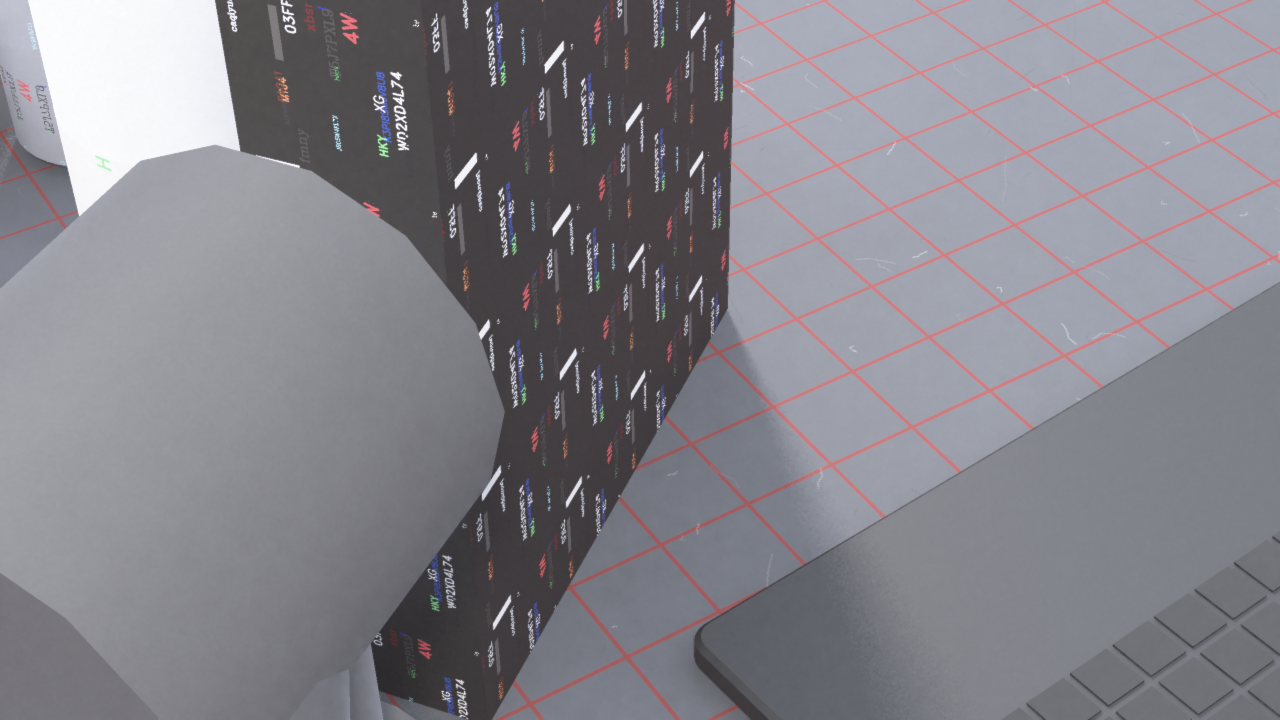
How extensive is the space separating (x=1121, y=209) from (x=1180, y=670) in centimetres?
25.3

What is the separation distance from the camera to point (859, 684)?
642 millimetres

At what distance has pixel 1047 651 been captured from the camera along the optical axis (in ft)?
2.135

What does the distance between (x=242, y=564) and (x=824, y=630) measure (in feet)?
1.199

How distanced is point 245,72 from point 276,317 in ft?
0.609

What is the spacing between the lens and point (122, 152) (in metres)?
0.605

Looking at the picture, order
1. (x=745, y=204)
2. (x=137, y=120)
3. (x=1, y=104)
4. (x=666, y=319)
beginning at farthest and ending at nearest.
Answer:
(x=1, y=104) > (x=745, y=204) > (x=666, y=319) > (x=137, y=120)

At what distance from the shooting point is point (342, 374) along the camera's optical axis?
34.0cm

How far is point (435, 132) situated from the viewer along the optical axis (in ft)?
1.635

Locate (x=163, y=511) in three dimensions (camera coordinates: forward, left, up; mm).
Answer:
(309, 71, -23)

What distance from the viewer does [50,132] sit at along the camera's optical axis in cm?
85.0

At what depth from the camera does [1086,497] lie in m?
0.701

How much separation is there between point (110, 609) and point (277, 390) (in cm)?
4.8

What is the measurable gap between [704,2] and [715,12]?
0.048 ft

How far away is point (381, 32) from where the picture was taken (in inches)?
19.03

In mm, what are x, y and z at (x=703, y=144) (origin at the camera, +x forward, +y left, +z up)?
(711, -22, 74)

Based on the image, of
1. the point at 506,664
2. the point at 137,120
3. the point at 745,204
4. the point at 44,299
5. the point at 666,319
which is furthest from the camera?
the point at 745,204

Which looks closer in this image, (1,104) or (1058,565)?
(1058,565)

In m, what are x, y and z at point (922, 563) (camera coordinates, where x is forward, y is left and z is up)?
(0.679, -0.092, -0.066)

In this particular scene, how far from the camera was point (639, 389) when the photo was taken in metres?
0.710

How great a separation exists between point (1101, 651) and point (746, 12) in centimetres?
40.5

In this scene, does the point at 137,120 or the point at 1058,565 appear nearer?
the point at 137,120
